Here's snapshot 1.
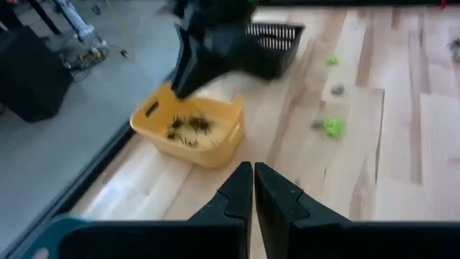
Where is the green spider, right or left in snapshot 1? right
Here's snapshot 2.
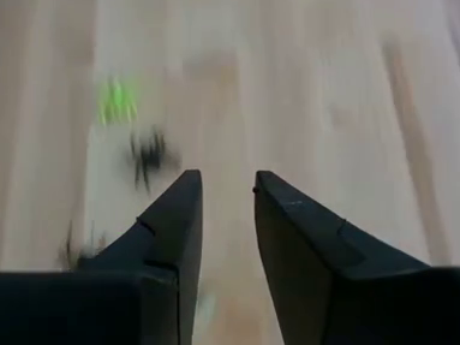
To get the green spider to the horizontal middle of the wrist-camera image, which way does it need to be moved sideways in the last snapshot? right
